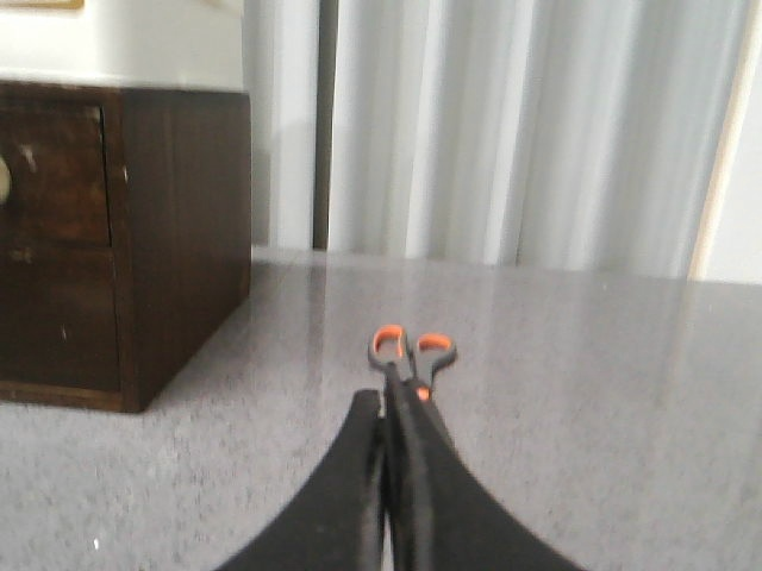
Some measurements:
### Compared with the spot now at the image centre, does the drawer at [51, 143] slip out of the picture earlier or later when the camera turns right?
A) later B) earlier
B)

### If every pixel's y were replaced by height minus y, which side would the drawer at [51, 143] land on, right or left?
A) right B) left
B)

